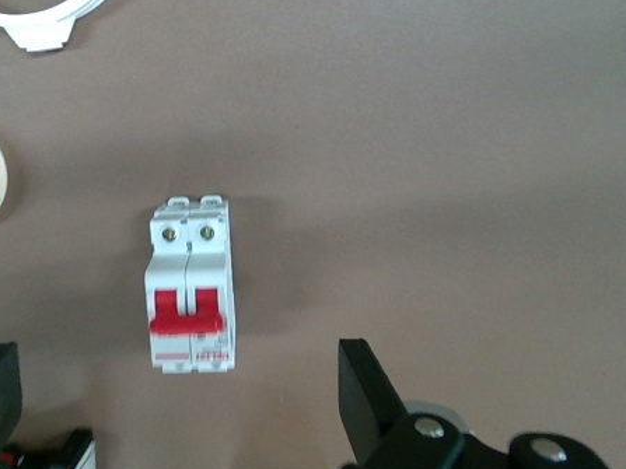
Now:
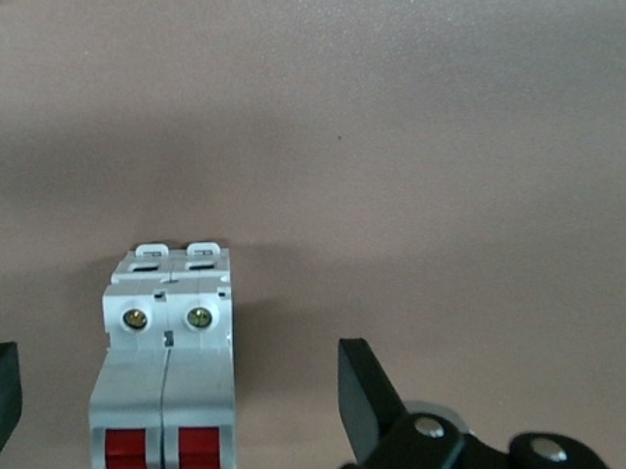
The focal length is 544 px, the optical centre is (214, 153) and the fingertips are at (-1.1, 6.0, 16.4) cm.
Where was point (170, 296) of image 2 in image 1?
[189, 221]
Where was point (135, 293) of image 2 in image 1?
[169, 219]
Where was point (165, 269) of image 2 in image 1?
[187, 209]
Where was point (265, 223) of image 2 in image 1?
[251, 183]
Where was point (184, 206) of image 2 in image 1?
[198, 173]
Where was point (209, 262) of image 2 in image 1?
[214, 207]
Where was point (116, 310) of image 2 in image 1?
[158, 229]
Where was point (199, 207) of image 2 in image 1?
[208, 174]
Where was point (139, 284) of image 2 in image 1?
[171, 216]
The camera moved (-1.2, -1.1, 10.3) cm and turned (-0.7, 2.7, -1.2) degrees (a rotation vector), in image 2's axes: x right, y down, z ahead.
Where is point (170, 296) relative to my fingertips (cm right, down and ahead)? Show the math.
Match in image 1: (189, 221)
Lens distortion: small
Corrected for the turn = (189, 221) rotated by (0.7, -2.7, 1.2) degrees = (162, 214)
Shift in y = 214 - 296 = -82 px
Pixels from centre = 214 - 153 = 61 px
Depth = (focal length × move down - pixels from centre × move ahead) / shift = (544 × (-1.1) - 61 × 10.3) / (-82) = (-598.4 - 628.3) / (-82) = -1226.7 / (-82) = 15.0 cm
Right of the camera = (x - centre x) × depth / focal length = (170 - 214) × 15.0 / 544 = -1.2 cm
Down from the camera = (y - centre y) × depth / focal length = (296 - 153) × 15.0 / 544 = 3.9 cm
From the fingertips = (right, down, depth) - fingertips = (-1.2, 3.9, 15.0) - (-1.1, 6.0, 16.4) = (-0.1, -2.1, -1.4) cm
Between the fingers? no
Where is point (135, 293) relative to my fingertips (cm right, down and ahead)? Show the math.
Match in image 1: (169, 219)
Lens distortion: small
Corrected for the turn = (169, 219) rotated by (0.7, -2.7, 1.2) degrees = (142, 211)
Shift in y = 211 - 293 = -82 px
Pixels from centre = 211 - 153 = 58 px
Depth = (focal length × move down - pixels from centre × move ahead) / shift = (544 × (-1.1) - 58 × 10.3) / (-82) = (-598.4 - 597.4) / (-82) = -1195.8 / (-82) = 14.6 cm
Right of the camera = (x - centre x) × depth / focal length = (135 - 214) × 14.6 / 544 = -2.1 cm
Down from the camera = (y - centre y) × depth / focal length = (293 - 153) × 14.6 / 544 = 3.8 cm
From the fingertips = (right, down, depth) - fingertips = (-2.1, 3.8, 14.6) - (-1.1, 6.0, 16.4) = (-1.0, -2.2, -1.8) cm
Between the fingers? no
